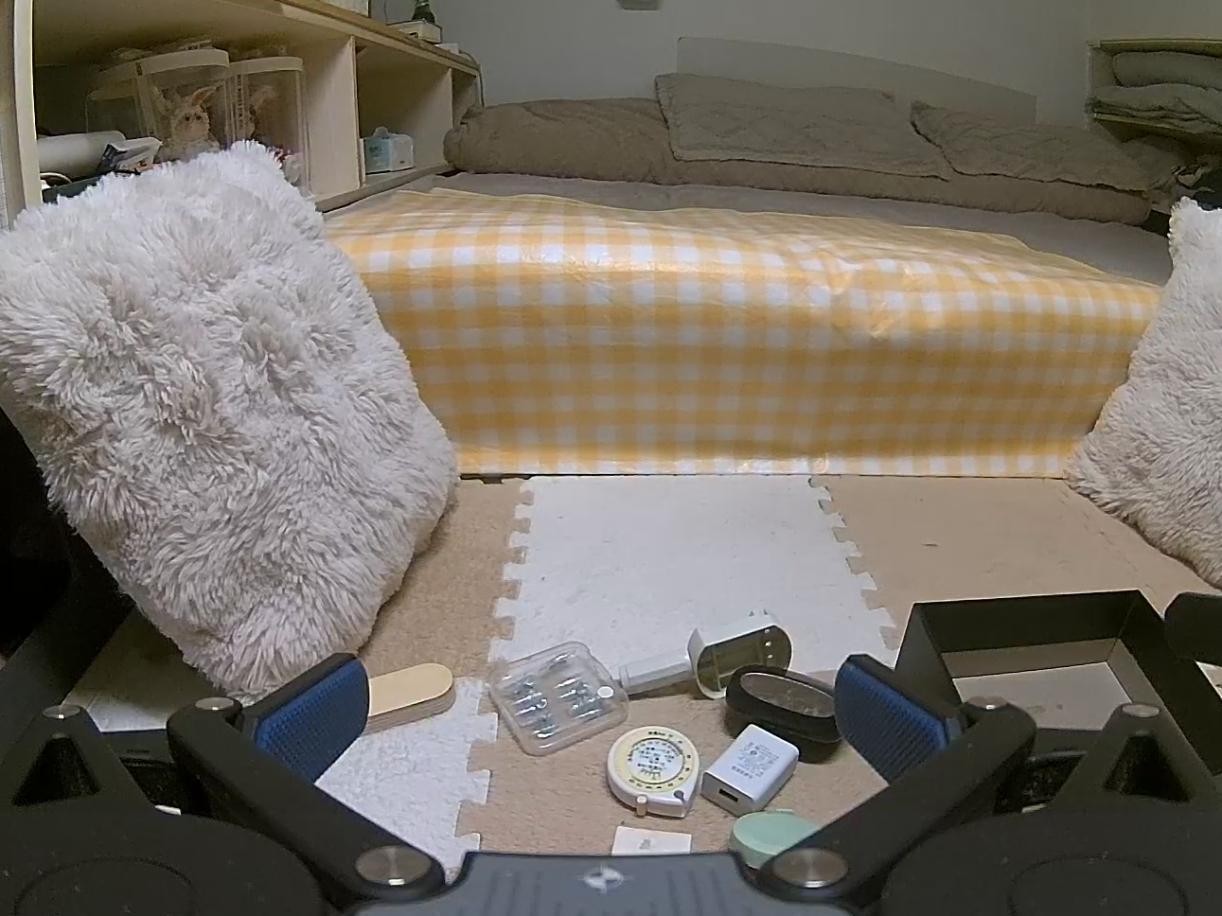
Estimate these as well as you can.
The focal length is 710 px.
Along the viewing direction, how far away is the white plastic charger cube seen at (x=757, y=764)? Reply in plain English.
It's 14.3in away.
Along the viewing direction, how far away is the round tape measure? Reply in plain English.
It's 14.7in away.
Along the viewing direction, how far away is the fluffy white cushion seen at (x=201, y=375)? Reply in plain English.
It's 14.3in away.
